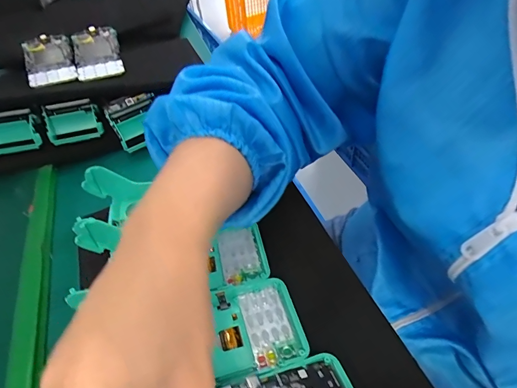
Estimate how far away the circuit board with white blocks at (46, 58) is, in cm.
52.0
